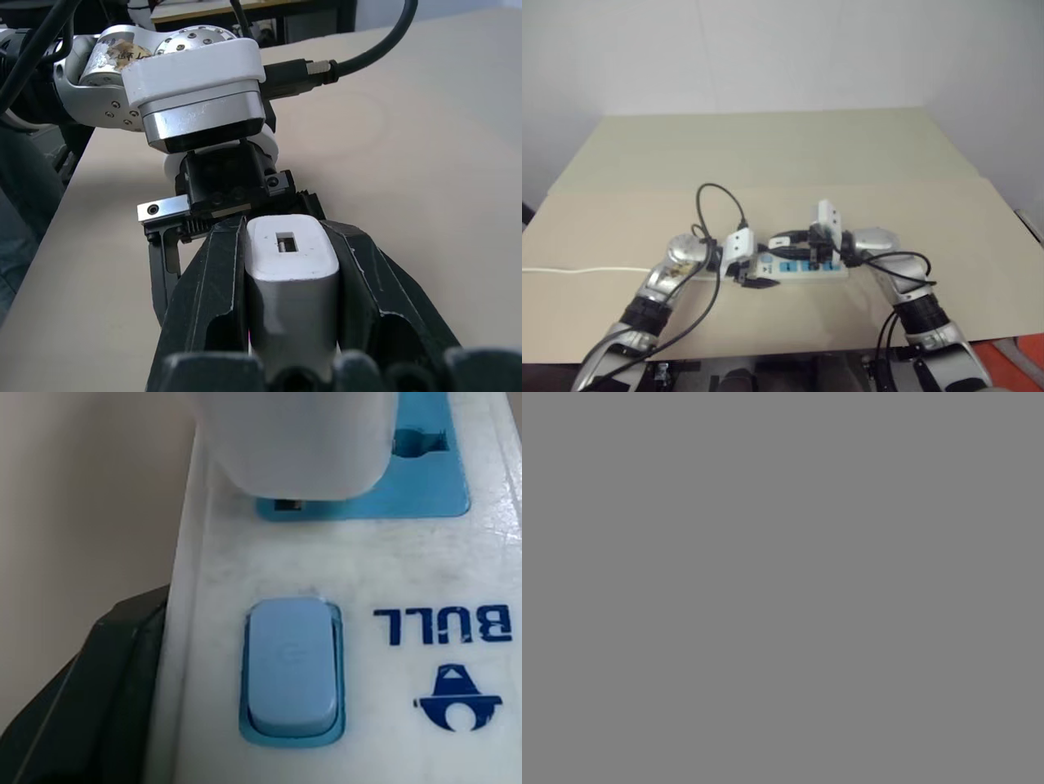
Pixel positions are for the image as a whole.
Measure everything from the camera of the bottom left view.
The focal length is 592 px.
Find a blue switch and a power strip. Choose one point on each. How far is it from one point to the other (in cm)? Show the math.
Blue switch: at (294, 665), depth ≈ 7.5 cm
Power strip: at (419, 634), depth ≈ 7.9 cm
Offset in the image plane ≈ 1.7 cm
Depth offset = 7.9 - 7.5 = 0.4 cm
Total distance = √(offset in the image plane² + depth offset²) = √(1.7² + 0.4²) = 1.7 cm
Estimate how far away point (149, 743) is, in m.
0.072
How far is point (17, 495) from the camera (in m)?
0.130
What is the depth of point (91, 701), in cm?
6.6
